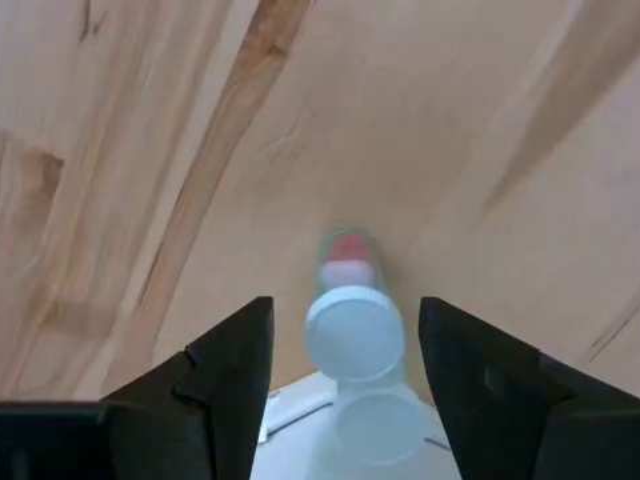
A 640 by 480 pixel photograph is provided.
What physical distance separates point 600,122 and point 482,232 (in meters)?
0.060

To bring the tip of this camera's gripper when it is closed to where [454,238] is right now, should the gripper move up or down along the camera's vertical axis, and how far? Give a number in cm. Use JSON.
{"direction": "up", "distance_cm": 2.1}

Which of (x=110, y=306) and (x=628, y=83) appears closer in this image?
(x=628, y=83)

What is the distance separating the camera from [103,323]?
19.6 centimetres

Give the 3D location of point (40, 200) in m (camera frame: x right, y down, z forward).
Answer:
(-0.116, -0.016, 0.177)

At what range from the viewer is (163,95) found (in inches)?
6.44

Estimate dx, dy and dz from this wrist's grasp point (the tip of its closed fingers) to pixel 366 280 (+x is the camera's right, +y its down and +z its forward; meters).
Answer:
(0.005, -0.008, 0.019)

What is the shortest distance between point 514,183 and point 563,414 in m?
0.133

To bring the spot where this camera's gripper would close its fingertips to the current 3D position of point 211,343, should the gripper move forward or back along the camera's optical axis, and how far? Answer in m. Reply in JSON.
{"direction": "back", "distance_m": 0.032}

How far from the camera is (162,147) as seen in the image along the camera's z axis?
170mm

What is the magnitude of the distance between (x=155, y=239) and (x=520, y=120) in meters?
0.154

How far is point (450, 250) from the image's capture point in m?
0.182

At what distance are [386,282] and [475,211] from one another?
47mm

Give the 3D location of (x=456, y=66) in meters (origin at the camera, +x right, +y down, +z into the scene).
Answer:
(0.050, -0.064, 0.159)

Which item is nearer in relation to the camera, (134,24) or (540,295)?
(134,24)

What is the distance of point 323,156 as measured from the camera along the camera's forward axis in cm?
17.1

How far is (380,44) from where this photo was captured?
0.157m

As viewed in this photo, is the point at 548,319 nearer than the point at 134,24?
No

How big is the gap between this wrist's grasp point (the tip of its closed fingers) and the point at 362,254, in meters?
0.042

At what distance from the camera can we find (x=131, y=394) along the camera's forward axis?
0.060 metres

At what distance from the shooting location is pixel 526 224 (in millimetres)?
178

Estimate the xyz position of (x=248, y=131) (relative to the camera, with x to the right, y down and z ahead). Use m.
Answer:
(-0.028, -0.042, 0.168)

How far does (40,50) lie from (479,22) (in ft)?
0.529

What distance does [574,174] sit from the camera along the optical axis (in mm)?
171

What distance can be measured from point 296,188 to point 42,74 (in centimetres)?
10.6
